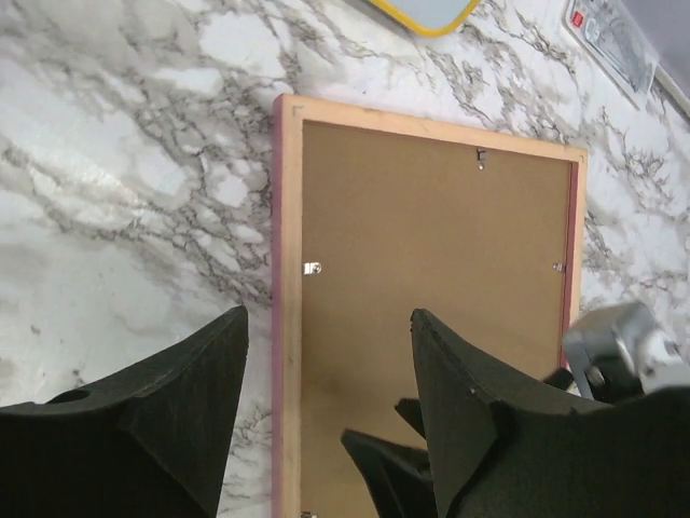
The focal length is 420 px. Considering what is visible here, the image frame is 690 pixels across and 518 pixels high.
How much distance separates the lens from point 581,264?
1.579 ft

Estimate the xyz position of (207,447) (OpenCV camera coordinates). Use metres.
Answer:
(-0.035, 0.045, 0.104)

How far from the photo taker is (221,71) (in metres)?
0.277

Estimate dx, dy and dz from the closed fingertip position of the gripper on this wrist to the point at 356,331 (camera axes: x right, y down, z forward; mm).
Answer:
(13, 34, 182)

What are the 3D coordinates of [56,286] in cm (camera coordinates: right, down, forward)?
(-16.9, 1.3, 24.2)

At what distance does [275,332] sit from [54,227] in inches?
5.90

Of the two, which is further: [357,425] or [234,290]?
[357,425]

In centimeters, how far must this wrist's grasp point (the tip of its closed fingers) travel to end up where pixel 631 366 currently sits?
11.0

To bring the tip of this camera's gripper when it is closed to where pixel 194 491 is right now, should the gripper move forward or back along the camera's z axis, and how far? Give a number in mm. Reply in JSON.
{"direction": "back", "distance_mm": 54}

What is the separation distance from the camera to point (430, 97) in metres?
0.361

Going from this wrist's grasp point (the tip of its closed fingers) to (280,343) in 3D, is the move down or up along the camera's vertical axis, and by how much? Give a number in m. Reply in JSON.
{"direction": "down", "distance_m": 0.036}

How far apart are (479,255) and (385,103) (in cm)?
16.1

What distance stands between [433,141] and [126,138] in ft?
0.747

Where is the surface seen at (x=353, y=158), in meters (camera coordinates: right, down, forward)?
(0.003, -0.080, 0.320)

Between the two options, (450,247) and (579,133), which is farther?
(579,133)

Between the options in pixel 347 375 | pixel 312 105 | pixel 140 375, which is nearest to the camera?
pixel 140 375

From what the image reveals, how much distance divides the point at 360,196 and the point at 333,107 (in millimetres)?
68

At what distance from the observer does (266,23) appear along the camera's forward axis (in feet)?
0.947

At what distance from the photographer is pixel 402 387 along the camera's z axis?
1.181ft

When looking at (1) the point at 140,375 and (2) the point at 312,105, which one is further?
(2) the point at 312,105

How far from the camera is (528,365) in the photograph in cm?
43.7

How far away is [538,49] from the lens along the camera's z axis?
421 mm

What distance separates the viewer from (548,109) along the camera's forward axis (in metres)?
0.434

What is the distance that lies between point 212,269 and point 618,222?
18.94 inches

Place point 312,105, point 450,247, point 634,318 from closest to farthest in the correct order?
1. point 634,318
2. point 312,105
3. point 450,247

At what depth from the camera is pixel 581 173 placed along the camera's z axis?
437mm

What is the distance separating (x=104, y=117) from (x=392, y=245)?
0.714 feet
